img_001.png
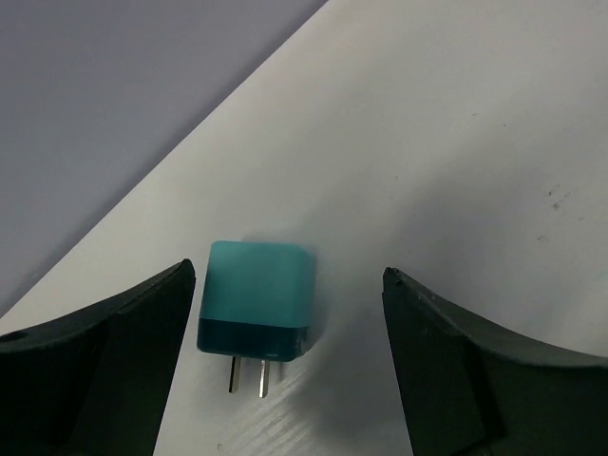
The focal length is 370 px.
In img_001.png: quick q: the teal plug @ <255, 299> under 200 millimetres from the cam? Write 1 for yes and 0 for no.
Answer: 1
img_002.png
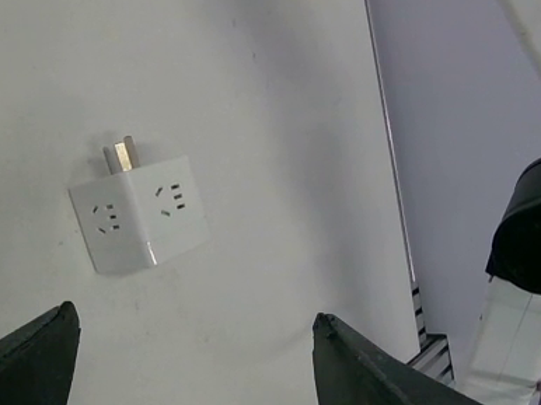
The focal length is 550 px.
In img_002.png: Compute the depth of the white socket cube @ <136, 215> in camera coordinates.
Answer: 314 millimetres
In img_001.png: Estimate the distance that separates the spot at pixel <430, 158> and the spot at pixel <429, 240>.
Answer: 36 millimetres
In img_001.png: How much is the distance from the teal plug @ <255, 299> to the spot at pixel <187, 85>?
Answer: 105 millimetres
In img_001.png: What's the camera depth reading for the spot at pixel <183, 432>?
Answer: 165 millimetres
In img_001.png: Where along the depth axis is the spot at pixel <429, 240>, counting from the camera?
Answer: 155 millimetres
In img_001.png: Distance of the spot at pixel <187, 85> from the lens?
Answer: 173 millimetres
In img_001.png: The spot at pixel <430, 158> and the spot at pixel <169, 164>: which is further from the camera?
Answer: the spot at pixel <169, 164>
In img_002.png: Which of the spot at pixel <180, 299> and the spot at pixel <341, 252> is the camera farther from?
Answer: the spot at pixel <341, 252>
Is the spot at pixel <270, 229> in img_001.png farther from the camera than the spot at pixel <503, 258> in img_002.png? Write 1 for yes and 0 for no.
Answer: 0
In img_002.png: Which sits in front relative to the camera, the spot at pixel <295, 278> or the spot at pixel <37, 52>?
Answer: the spot at pixel <37, 52>
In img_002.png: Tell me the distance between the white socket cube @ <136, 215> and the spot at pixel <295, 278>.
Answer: 251 millimetres
